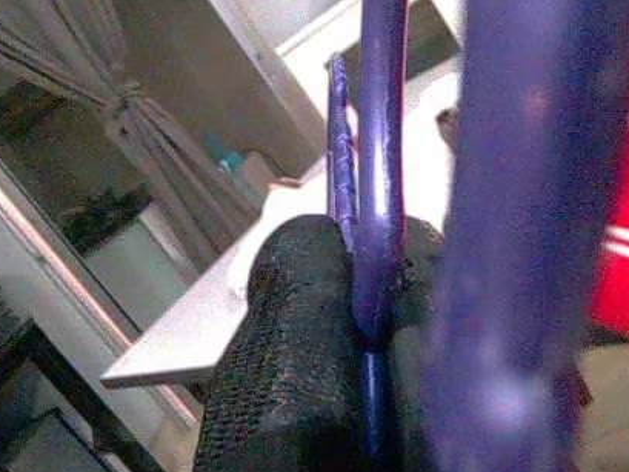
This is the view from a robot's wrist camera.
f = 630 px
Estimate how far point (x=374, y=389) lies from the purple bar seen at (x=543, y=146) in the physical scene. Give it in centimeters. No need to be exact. approx. 3cm
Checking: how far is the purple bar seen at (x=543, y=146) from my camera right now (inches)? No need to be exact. approx. 2in
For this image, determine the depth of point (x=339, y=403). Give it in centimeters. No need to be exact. approx. 6cm
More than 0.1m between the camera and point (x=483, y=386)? no
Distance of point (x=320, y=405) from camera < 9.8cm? yes
